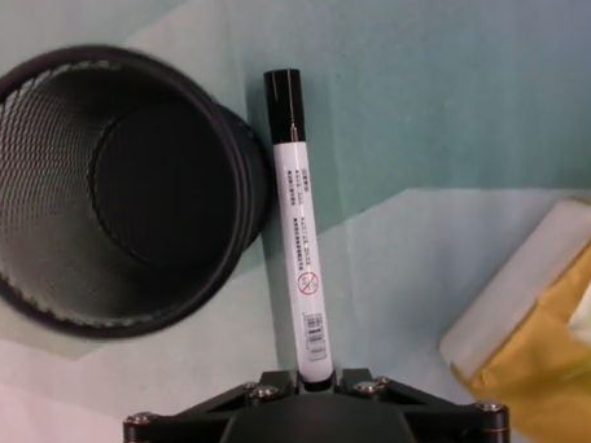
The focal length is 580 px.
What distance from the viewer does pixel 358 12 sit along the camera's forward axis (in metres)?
0.26

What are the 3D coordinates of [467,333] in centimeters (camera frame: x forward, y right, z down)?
(25.2, 7.5, 4.9)

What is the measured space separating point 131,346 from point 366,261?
0.12m

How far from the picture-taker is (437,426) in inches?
4.97

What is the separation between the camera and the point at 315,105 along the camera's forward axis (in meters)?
0.27

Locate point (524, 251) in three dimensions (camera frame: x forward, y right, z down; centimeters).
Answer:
(25.8, 10.2, 1.4)

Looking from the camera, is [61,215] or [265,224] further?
[265,224]

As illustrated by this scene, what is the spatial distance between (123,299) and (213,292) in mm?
52

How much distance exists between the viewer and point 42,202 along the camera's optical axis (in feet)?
0.73

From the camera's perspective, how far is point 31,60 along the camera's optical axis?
17.4 centimetres

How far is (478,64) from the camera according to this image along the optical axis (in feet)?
0.85

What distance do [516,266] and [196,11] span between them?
18.1 centimetres

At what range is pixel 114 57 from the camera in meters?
0.17

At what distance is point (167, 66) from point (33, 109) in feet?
0.17

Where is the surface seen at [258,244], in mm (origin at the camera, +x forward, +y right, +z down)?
(274, -17, 11)

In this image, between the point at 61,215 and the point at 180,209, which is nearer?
the point at 61,215

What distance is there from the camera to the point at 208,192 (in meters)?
0.27

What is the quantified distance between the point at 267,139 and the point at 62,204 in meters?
0.09

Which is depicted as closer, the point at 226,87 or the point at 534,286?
the point at 534,286

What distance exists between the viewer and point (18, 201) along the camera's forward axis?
0.680 ft

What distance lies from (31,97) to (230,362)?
15.0 centimetres
